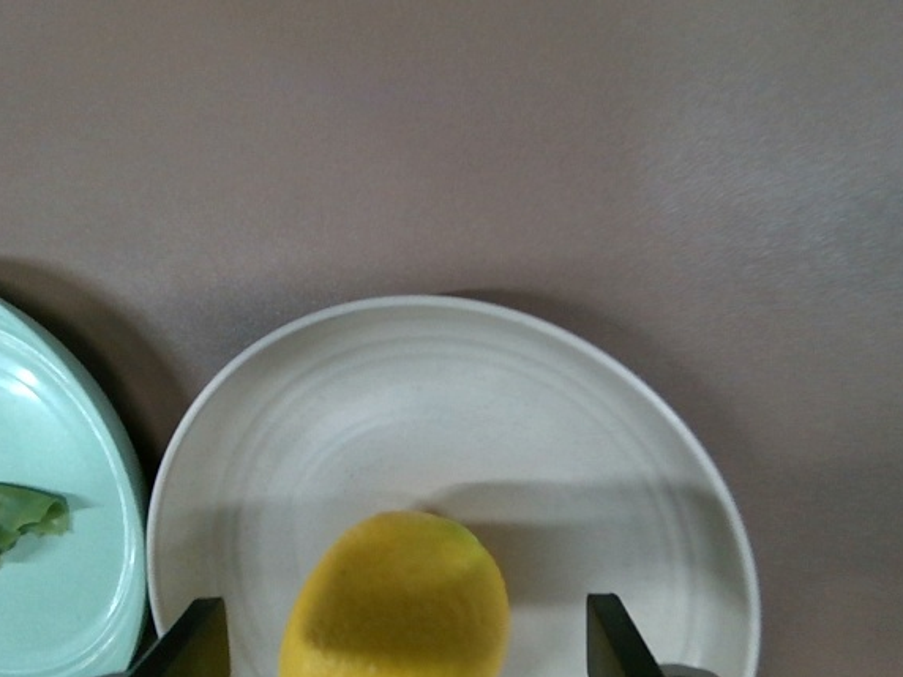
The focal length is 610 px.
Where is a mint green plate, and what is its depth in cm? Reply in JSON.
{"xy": [43, 624], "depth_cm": 25.2}
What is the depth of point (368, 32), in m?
0.19
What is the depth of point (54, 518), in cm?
23.7
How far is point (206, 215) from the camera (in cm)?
20.9
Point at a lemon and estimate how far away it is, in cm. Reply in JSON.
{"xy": [393, 643], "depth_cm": 15.2}
